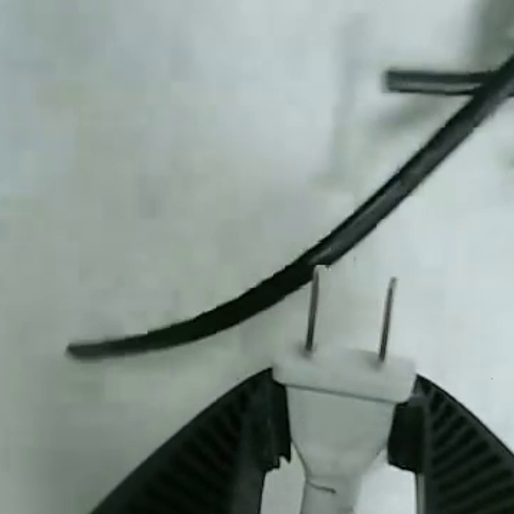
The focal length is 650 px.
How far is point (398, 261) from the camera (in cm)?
14.1
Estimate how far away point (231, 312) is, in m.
0.150
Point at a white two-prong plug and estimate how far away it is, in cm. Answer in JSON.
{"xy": [345, 393], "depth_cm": 12.1}
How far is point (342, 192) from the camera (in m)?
0.140
